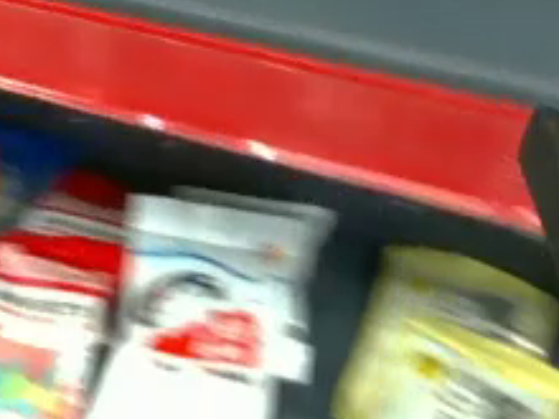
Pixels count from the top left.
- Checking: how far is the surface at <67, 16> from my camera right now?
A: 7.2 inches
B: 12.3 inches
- B
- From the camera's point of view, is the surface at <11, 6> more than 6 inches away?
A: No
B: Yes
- B
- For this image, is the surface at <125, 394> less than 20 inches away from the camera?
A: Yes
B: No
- B
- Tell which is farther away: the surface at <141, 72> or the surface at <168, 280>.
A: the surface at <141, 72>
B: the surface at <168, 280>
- B
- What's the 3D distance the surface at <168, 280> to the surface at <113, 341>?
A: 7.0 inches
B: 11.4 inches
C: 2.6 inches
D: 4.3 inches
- C
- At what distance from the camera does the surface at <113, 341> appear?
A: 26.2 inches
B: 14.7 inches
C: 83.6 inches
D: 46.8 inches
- A
